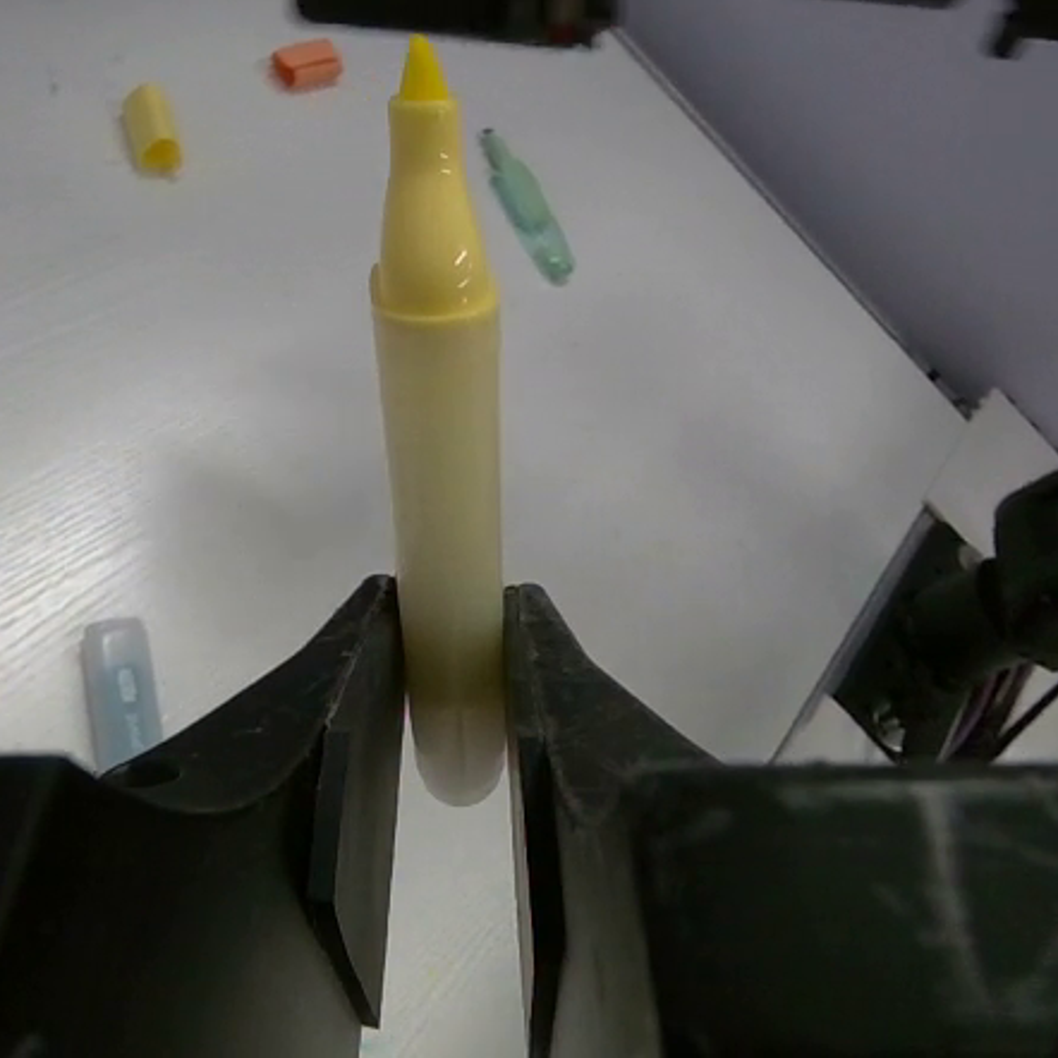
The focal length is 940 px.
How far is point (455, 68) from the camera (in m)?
0.63
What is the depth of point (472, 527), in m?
0.12
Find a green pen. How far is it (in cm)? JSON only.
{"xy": [515, 185], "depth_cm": 59.3}
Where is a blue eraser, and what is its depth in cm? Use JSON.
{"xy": [116, 649], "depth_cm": 35.2}
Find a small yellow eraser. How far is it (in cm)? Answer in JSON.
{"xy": [147, 111], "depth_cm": 46.9}
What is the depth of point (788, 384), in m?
0.65
